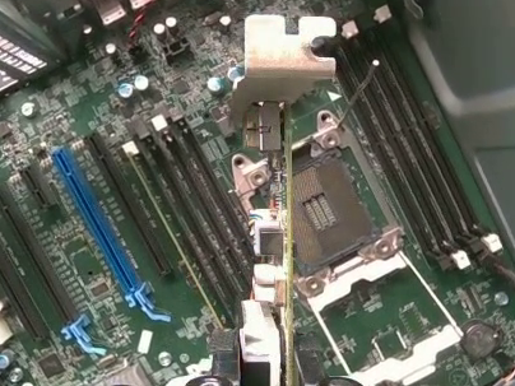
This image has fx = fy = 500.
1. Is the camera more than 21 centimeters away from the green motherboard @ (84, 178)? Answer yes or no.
Yes
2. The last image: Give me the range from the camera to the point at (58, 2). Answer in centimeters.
24.7 centimeters
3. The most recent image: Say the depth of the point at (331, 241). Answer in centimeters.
29.5 centimeters
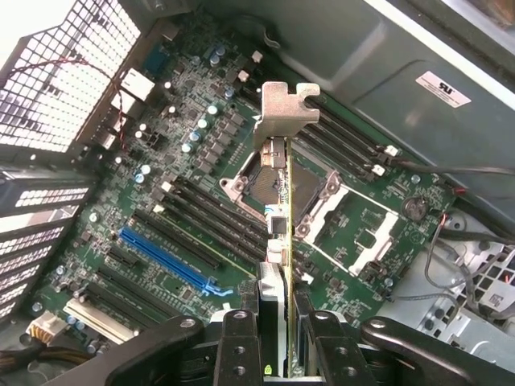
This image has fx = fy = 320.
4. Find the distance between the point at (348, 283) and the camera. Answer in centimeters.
29.9 centimeters
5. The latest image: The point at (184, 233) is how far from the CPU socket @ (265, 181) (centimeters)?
8.8 centimeters
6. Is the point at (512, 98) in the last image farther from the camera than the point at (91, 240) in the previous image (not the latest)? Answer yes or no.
No
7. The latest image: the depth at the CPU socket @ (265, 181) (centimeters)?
28.9 centimeters
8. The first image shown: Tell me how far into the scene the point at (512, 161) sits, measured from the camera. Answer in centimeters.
26.0 centimeters
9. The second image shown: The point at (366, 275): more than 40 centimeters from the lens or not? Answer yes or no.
No
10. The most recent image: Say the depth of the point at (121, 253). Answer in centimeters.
28.9 centimeters
